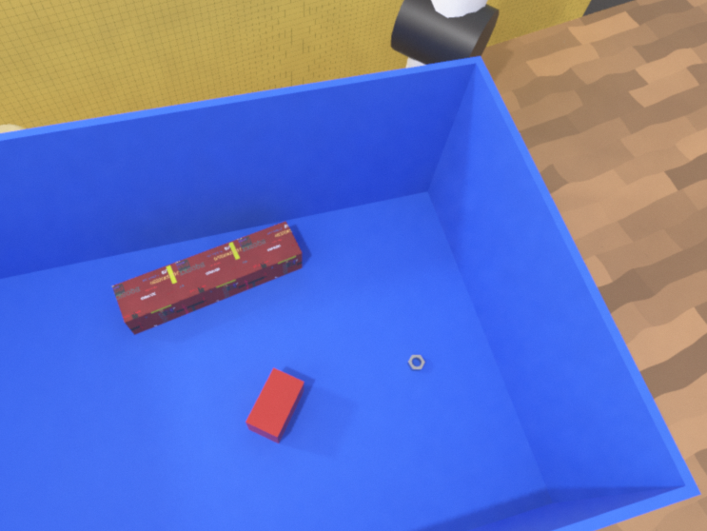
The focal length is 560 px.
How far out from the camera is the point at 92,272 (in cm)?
63.5

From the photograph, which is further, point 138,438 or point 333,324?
point 333,324

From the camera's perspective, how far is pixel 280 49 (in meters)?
0.949

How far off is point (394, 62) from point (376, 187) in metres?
0.535

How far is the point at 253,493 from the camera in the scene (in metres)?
0.550

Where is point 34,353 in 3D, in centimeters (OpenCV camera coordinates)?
(-33.9, 9.3, 58.9)

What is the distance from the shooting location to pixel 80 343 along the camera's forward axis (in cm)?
59.9

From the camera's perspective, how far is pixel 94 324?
609mm

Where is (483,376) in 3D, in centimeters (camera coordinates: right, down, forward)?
(14.4, 12.3, 62.4)

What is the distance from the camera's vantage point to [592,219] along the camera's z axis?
28.85 inches

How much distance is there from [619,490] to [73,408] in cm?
51.5

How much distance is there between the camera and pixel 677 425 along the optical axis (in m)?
0.623

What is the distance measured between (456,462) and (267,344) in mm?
235

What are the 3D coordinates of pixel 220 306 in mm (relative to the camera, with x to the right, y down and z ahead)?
(-151, 47, 631)

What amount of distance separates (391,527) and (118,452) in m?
0.281

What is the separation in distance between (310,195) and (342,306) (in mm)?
134

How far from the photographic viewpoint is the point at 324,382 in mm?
605

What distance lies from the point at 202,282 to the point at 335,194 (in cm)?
18.6

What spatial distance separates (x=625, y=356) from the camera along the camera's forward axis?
41.5 cm
